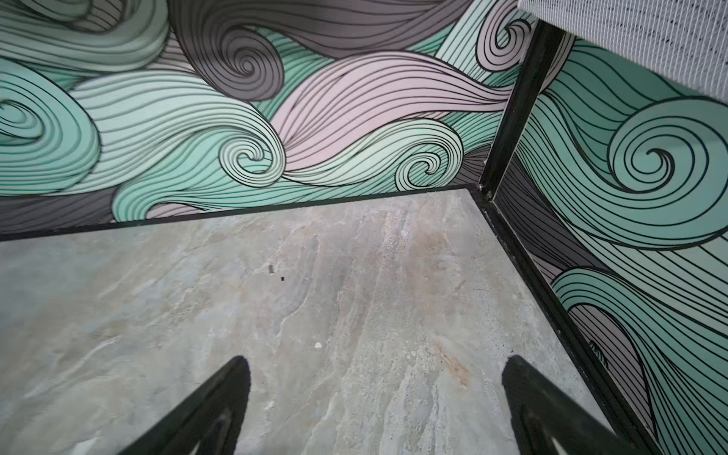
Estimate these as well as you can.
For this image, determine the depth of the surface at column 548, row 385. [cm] 7.3cm
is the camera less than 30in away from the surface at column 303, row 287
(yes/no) yes
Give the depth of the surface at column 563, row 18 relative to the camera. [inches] 11.2in
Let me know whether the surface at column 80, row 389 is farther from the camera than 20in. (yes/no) no
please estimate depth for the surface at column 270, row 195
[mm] 517mm
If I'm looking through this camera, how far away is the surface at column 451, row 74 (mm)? 421mm
